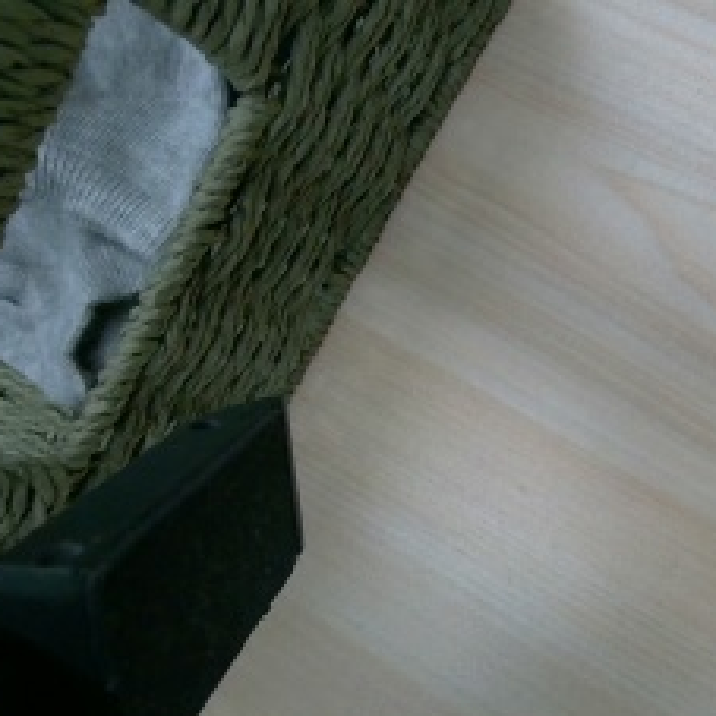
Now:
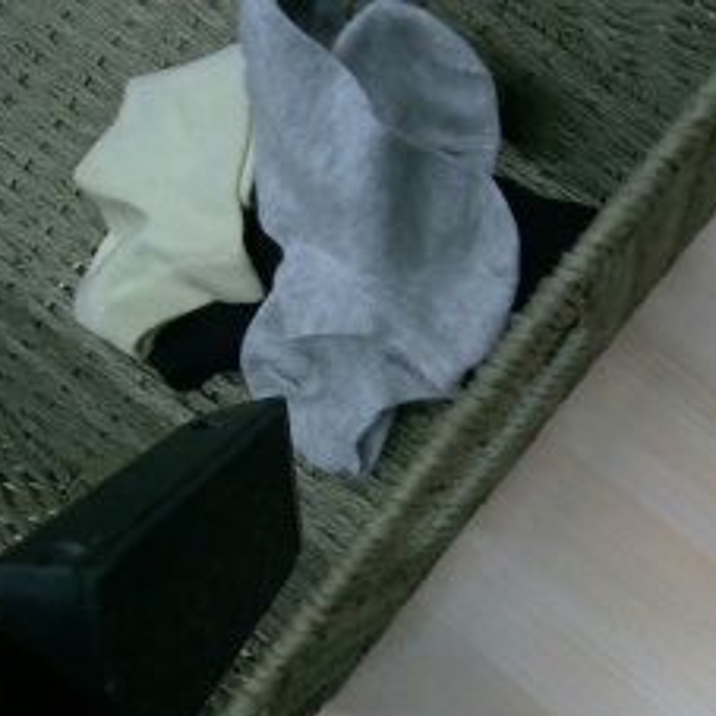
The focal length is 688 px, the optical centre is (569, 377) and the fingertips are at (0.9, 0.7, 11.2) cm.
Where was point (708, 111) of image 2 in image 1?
out of view
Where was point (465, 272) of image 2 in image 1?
[173, 111]
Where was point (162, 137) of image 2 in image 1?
out of view
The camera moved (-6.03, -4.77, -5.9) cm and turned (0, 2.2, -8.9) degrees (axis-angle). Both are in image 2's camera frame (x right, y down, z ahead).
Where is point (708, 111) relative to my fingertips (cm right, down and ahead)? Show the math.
In image 1: out of view, so can't triangulate
Depth by eye ≈ 13.3 cm
Right of the camera = (x − centre x) × depth / focal length = (708 − 569) × 13.3 / 688 = 2.7 cm
Down from the camera = (y − centre y) × depth / focal length = (111 − 377) × 13.3 / 688 = -5.1 cm
Offset = (right, down, depth) − fingertips = (2.7, -5.1, 13.3) − (0.9, 0.7, 11.2) = (1.8, -5.8, 2.1) cm
Between the fingers? no
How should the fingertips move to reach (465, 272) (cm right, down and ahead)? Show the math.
In image 1: (173, 111)
Lens distortion: small
Without the rotation = (173, 111) rotated by (0, -2.2, 8.9) degrees = (185, 44)
Parallax in x = 185 − 465 = -280 px
Pixels from centre = 185 − 569 = -384 px
Depth = (focal length × move right − pixels from centre × move ahead) / parallax = (688 × (-6.03) − (-384) × (-5.9)) / (-280) = (-4148.64 − 2265.6) / (-280) = -6414.24 / (-280) = 22.9 cm
Right of the camera = (x − centre x) × depth / focal length = (465 − 569) × 22.9 / 688 = -3.5 cm
Down from the camera = (y − centre y) × depth / focal length = (272 − 377) × 22.9 / 688 = -3.5 cm
Offset = (right, down, depth) − fingertips = (-3.5, -3.5, 22.9) − (0.9, 0.7, 11.2) = (-4.4, -4.2, 11.7) cm
Between the fingers? no
